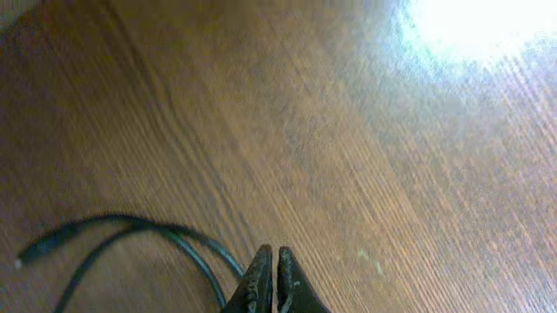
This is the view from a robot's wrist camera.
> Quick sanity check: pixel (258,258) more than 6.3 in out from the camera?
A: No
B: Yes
A: No
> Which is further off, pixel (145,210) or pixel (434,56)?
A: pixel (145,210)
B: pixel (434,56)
A: pixel (145,210)
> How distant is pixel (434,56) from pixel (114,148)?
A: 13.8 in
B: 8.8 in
B: 8.8 in
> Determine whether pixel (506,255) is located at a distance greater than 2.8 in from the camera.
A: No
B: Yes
B: Yes
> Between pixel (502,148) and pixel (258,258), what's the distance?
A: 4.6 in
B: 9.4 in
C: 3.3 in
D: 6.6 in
D: 6.6 in
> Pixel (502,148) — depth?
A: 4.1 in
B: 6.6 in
B: 6.6 in
